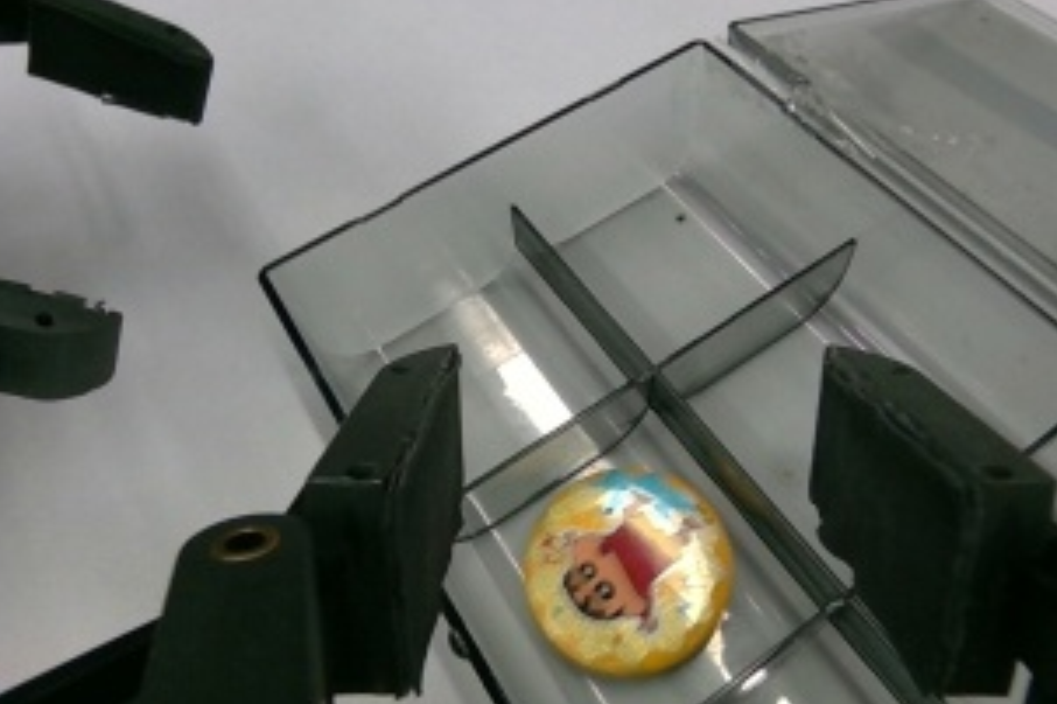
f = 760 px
the round yellow badge at (628, 562) span across: 1.7 inches
